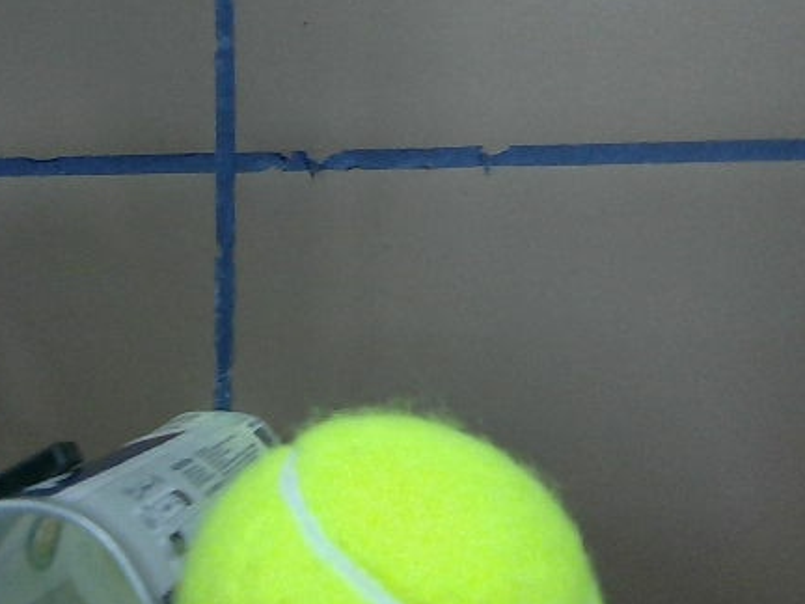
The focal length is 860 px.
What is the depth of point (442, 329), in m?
0.405
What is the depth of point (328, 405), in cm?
41.0
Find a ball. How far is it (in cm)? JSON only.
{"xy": [388, 530], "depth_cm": 13.6}
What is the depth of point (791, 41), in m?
0.392
